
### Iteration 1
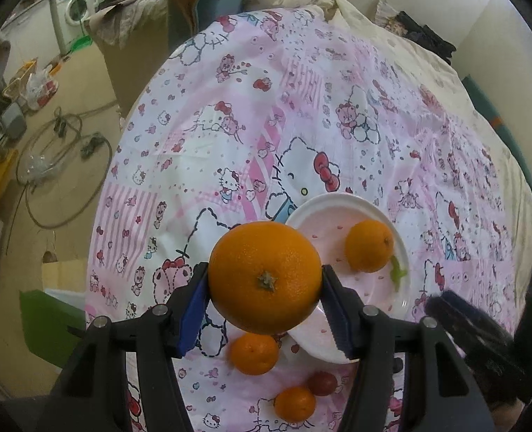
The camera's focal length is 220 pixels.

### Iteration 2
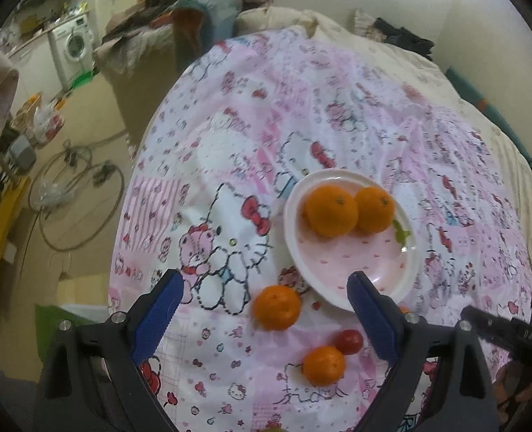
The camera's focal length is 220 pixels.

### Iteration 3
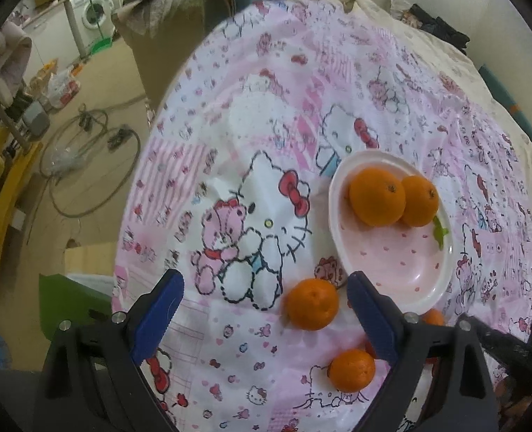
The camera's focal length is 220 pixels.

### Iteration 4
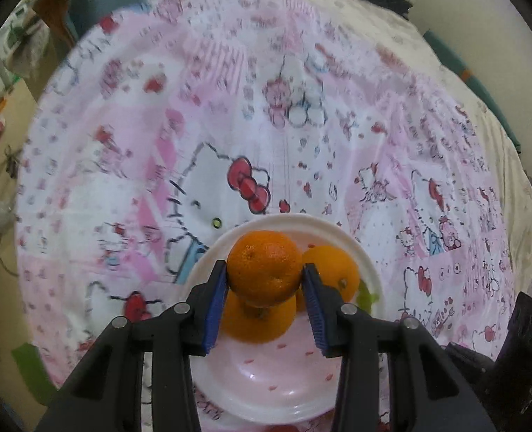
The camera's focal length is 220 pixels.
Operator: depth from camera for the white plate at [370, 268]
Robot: 201 millimeters
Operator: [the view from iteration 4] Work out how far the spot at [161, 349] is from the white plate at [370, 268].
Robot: 204 millimeters
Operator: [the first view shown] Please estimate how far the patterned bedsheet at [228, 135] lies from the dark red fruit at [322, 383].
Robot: 294 millimeters
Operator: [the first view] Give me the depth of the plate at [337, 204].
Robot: 252 millimeters
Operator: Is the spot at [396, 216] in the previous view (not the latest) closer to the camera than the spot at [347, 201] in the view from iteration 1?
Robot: yes
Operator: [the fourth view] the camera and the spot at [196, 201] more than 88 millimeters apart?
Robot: yes
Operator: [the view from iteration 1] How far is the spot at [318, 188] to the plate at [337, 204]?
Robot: 33 millimeters
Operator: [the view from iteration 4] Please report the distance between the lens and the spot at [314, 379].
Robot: 165 millimeters
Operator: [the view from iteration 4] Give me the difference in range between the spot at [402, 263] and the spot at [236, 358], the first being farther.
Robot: 64 millimeters
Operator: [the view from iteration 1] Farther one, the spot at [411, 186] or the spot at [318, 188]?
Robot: the spot at [411, 186]
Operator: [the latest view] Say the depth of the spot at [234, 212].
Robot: 197 millimeters
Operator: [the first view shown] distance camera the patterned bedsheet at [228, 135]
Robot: 237 millimeters
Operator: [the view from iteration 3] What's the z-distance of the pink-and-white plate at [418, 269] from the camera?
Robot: 210 millimeters
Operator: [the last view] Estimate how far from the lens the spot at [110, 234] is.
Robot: 140 millimeters
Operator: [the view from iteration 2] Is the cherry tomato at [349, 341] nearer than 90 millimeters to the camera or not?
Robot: no
